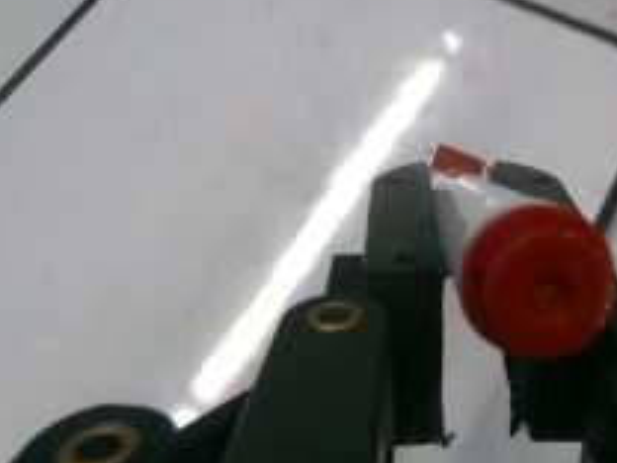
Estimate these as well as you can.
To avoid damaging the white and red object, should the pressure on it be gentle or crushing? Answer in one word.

Gentle

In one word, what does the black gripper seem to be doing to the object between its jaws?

Grasping

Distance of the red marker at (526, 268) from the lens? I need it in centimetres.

Roughly 6.5 cm from the viewpoint.

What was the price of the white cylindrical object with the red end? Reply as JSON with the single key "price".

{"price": "can't tell from the photo"}

